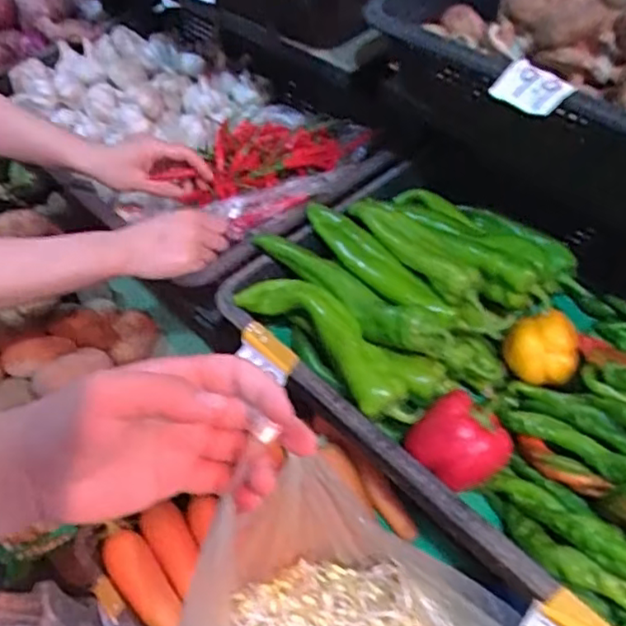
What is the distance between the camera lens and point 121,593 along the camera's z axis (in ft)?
2.28

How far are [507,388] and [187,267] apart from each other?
35.0 centimetres

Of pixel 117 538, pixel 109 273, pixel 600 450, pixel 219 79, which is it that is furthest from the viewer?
pixel 219 79

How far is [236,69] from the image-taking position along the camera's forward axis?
0.92 metres

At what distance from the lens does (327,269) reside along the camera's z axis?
652mm

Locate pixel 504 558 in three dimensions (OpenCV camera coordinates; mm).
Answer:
(146, 187, 492)

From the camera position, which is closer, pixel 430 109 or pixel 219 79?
pixel 430 109

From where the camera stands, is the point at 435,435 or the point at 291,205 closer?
the point at 435,435

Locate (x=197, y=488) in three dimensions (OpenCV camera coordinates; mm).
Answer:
(-66, 101, 368)

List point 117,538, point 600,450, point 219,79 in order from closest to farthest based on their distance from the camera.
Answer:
point 600,450 → point 117,538 → point 219,79

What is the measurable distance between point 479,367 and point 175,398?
398mm

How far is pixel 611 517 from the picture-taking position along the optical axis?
488mm

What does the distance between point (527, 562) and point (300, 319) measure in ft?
1.03

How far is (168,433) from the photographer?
35.2 centimetres

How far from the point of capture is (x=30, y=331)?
944mm

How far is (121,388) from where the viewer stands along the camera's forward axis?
0.974 feet

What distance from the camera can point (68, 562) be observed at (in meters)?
1.41

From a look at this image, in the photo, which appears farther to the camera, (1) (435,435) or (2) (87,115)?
(2) (87,115)

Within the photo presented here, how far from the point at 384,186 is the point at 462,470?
375mm

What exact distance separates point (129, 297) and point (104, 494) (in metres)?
0.74

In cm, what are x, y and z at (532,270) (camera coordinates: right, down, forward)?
(20.5, -3.9, 60.2)

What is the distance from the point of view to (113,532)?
0.73 metres

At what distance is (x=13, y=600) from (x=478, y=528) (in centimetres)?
103.3
